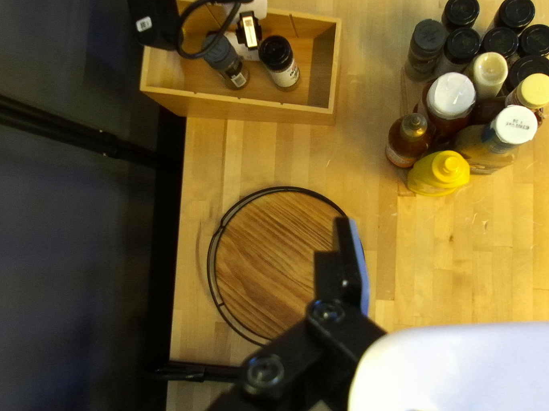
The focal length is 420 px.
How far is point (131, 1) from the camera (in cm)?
40.1
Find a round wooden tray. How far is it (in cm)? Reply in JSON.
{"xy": [276, 228], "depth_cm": 65.4}
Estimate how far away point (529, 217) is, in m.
0.626
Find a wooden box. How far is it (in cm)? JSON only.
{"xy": [316, 38], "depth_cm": 68.4}
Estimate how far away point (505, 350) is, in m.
0.075
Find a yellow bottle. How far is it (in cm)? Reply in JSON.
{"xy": [439, 174], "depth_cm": 51.7}
